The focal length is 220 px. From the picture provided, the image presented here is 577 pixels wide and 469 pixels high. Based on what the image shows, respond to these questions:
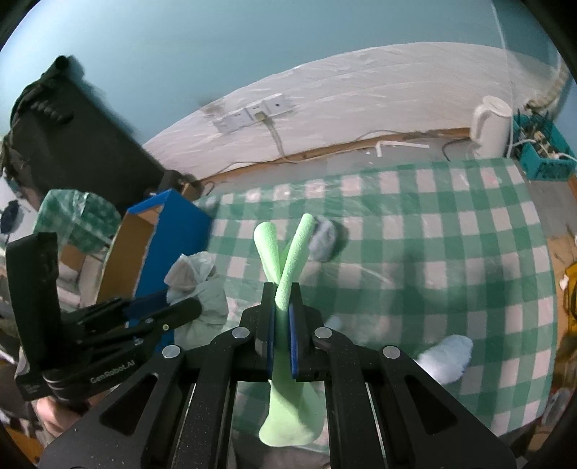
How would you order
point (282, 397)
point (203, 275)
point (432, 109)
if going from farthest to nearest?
point (432, 109) > point (203, 275) > point (282, 397)

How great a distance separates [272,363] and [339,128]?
0.908 meters

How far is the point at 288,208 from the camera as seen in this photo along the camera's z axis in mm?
372

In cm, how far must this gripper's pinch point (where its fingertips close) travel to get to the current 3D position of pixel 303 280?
19.1

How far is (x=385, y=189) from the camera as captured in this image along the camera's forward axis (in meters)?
0.305

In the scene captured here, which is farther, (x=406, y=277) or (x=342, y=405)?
(x=406, y=277)

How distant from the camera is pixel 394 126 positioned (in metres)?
0.727

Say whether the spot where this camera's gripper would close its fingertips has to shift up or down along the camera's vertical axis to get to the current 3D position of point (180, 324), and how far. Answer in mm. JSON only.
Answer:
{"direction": "down", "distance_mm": 38}

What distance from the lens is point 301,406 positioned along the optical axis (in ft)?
0.303

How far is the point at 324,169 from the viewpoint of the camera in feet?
2.943

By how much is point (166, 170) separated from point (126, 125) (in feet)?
1.264

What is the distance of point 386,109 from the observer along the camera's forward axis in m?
0.670

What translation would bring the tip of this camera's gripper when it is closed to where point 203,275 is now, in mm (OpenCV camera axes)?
(-69, 1, 62)

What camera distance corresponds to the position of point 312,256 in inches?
11.52

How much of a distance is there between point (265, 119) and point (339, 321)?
81.2 cm

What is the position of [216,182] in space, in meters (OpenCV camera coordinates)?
(-0.351, -0.289, 1.197)

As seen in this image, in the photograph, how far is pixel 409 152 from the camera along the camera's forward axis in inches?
28.96

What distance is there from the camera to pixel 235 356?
68 millimetres

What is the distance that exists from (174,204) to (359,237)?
0.314 meters

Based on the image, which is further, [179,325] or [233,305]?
[233,305]

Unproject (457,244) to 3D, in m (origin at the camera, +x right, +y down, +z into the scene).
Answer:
(0.241, 0.014, 0.230)

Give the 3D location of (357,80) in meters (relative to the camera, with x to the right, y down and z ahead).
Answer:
(0.268, -0.525, 0.600)

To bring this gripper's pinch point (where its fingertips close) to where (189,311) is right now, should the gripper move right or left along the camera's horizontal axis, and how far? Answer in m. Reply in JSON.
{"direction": "left", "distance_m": 0.077}

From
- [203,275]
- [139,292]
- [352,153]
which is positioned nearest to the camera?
[203,275]

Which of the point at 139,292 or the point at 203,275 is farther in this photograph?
the point at 139,292

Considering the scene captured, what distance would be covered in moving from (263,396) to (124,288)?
0.423 metres

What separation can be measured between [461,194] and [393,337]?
227mm
